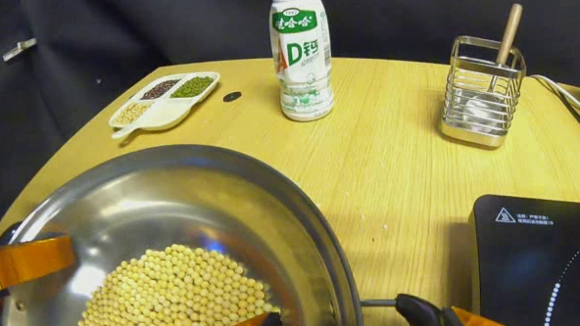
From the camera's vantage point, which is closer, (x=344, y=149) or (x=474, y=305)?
(x=474, y=305)

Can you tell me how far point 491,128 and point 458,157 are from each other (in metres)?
0.051

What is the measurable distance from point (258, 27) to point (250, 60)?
0.115 metres

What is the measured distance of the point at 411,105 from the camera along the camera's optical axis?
1.225 feet

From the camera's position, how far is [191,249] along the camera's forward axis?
22.3 cm

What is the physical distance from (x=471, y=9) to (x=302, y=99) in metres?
0.429

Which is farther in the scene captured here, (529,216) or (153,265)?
(153,265)

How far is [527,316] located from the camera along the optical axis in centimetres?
10.5

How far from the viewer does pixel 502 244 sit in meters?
0.145

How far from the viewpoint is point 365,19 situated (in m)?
0.553

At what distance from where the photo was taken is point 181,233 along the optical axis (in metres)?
0.228

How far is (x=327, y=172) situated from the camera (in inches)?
11.68

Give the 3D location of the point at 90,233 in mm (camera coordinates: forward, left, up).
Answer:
(222, 175, -62)

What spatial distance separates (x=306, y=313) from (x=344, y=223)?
102mm

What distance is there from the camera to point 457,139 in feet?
1.004

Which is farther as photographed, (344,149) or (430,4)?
(430,4)

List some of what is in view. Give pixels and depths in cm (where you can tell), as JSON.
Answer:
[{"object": "white drink bottle", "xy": [302, 47], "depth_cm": 30.9}, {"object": "wire utensil holder", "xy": [481, 92]}, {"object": "stainless steel pot", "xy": [169, 214], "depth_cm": 23.3}, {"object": "round wooden table", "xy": [395, 156], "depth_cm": 30.0}]

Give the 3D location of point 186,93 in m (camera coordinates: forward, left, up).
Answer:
(0.460, 0.164, 0.122)
